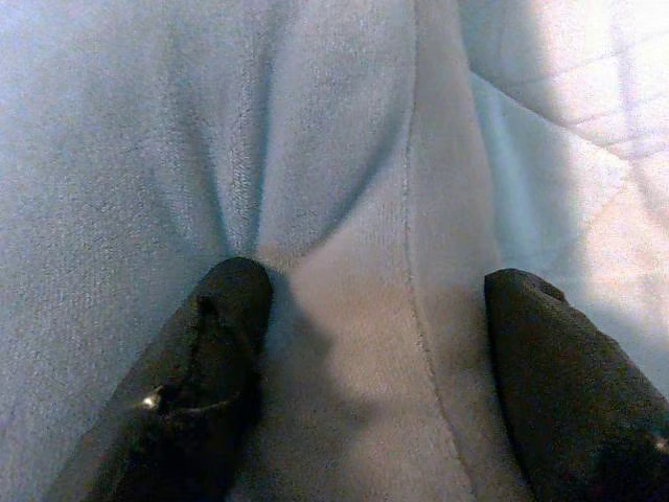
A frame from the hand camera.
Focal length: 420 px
### Straight-line distance, the surface at (x=214, y=78) to the surface at (x=240, y=369)? Give it in centimetres. Tell me briefly.
About 6.1 cm, straight-line.

### 4.6 cm — is the surface at (x=96, y=396) closer than that to the camera? Return a boolean.
false

### The surface at (x=214, y=78) — depth? Give it in centimetres. Tell me briefly.
Roughly 9.1 cm from the viewpoint.

### In three-dimensional space, how far apart are the surface at (x=599, y=280) and the surface at (x=555, y=54)? Give it in centimetres. Tell me briefly.
8.7 cm or so.

### Nearer to camera: the surface at (x=240, y=369), or the surface at (x=599, y=280)? Answer in a sentence.
The surface at (x=240, y=369) is closest.

